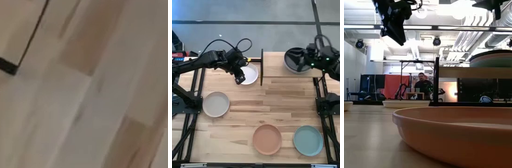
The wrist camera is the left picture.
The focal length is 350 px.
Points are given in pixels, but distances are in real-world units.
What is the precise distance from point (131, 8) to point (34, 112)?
0.515ft

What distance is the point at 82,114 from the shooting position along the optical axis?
0.356m

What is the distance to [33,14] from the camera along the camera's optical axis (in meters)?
0.370

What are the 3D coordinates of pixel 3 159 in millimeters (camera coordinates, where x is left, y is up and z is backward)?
(74, -70, -318)

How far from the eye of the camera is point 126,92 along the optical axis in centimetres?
37.8

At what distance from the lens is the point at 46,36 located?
368 millimetres

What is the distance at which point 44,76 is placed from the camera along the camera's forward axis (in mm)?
355

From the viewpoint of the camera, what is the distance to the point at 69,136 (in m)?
0.346

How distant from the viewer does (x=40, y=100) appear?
346 mm

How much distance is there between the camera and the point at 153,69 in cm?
39.5

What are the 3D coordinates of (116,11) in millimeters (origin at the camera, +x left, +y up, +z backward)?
(-31, 75, -401)

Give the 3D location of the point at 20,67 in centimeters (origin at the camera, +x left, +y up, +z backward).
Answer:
(6.3, 1.7, -34.9)

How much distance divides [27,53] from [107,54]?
0.273ft

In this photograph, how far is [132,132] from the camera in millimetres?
368
